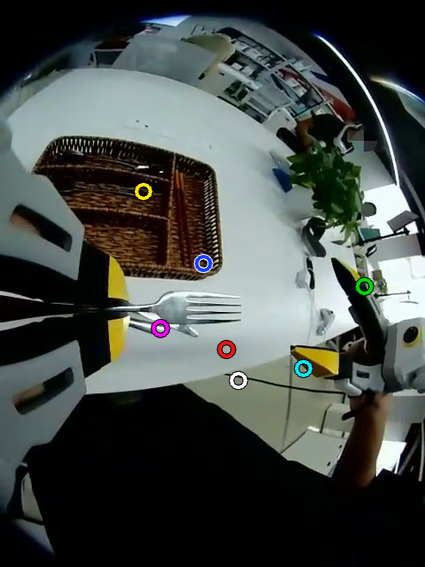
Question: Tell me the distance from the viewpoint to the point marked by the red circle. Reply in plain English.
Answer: Roughly 14.5 inches from the viewpoint.

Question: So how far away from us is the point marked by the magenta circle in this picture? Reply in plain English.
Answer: It's roughly 11.7 inches from the lens.

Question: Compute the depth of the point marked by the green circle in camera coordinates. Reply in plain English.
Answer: 7.2 inches.

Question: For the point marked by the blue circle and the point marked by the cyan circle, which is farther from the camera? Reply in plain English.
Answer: That's the point marked by the cyan circle.

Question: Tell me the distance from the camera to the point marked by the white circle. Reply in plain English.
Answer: 51.9 inches or so.

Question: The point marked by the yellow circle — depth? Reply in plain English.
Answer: The point marked by the yellow circle sits about 11.4 inches away.

